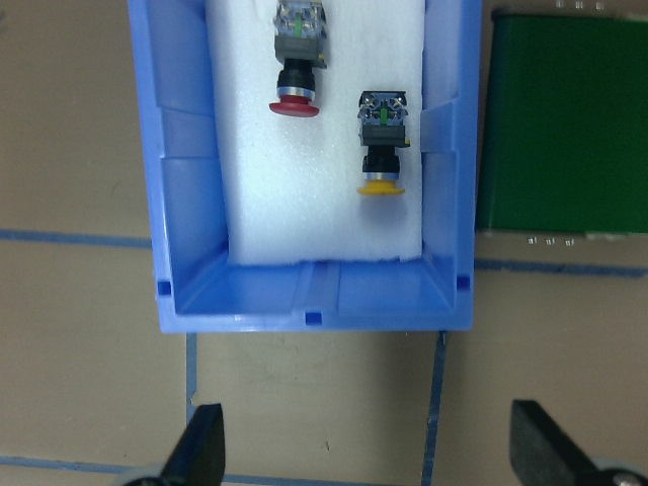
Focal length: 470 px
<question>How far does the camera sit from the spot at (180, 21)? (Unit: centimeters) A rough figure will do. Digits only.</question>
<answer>32</answer>
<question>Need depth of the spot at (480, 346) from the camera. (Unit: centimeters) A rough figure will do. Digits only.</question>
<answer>45</answer>
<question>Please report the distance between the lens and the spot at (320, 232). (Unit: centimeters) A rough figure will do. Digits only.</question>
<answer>40</answer>
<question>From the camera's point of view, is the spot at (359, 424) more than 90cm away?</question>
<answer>no</answer>
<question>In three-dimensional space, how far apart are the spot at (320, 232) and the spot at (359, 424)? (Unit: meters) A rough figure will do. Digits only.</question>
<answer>0.20</answer>
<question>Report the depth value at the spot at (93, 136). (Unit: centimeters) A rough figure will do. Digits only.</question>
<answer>42</answer>
